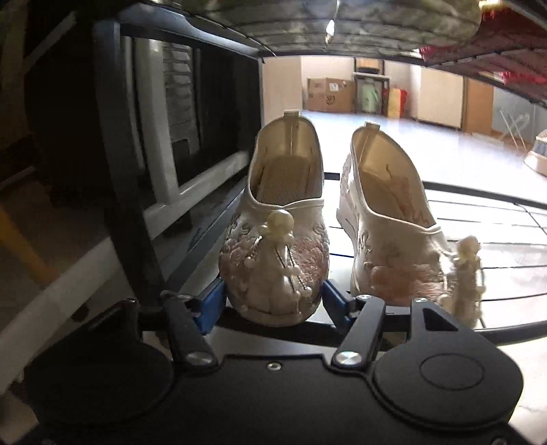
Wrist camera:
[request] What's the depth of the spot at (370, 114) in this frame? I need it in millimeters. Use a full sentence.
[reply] The z-distance from the camera to the spot at (370, 114) is 2183 millimeters.
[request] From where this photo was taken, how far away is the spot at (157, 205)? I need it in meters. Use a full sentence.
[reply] The estimated depth of the spot at (157, 205) from the camera is 0.278 meters.
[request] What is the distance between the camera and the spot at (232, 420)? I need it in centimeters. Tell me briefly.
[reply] The spot at (232, 420) sits 3.7 centimeters from the camera.
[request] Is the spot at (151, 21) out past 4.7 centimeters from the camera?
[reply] yes
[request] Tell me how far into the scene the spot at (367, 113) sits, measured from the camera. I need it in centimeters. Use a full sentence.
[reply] Measured from the camera, the spot at (367, 113) is 229.1 centimeters away.
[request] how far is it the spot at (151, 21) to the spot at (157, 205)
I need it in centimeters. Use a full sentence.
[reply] The direct distance between the spot at (151, 21) and the spot at (157, 205) works out to 20.5 centimeters.
